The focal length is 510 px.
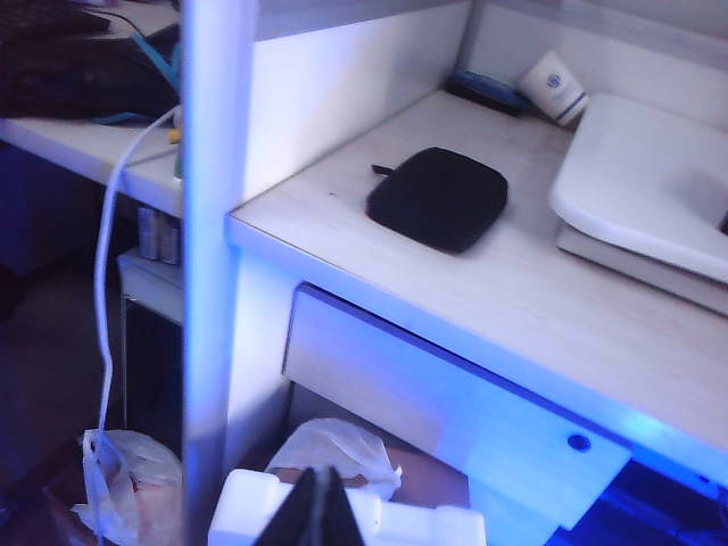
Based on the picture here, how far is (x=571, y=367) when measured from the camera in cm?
35.7

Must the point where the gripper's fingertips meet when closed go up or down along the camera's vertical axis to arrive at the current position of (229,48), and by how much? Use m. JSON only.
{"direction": "up", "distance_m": 0.186}

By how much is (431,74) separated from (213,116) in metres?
0.486

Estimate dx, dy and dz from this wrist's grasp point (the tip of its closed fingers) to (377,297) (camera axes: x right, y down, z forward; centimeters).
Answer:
(1.2, -2.1, 28.9)

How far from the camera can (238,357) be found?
1.732 feet

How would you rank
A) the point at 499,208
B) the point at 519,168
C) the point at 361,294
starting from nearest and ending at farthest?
the point at 361,294, the point at 499,208, the point at 519,168

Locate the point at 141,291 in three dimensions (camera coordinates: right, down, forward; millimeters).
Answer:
(-338, 25, 754)

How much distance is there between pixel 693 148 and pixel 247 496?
2.073 feet

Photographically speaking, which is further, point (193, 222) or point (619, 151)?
point (619, 151)

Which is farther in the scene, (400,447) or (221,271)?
(400,447)

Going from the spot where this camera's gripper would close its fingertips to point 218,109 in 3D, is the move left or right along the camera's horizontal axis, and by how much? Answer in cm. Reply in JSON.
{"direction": "left", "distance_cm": 9.7}

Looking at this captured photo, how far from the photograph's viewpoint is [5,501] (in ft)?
2.802

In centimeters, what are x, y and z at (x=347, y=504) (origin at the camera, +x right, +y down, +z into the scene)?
(-0.4, 3.7, 8.3)

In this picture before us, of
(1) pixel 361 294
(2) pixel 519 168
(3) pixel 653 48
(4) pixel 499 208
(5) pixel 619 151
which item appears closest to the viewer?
(1) pixel 361 294

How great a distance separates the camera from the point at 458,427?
0.583 metres

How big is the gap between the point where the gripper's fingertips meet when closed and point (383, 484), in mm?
518

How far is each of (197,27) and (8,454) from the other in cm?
108.8

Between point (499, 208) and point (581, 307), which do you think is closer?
point (581, 307)

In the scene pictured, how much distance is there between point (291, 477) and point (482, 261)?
0.315 meters

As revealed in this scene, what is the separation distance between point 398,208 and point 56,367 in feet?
3.764

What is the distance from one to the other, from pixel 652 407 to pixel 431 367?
0.810 feet

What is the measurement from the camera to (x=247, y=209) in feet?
1.398

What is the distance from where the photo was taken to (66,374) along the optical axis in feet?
4.028

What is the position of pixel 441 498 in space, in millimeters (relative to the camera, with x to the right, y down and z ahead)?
(78, 256, 592)

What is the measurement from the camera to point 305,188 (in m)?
0.477

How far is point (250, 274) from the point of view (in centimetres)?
47.9

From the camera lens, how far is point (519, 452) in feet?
1.848
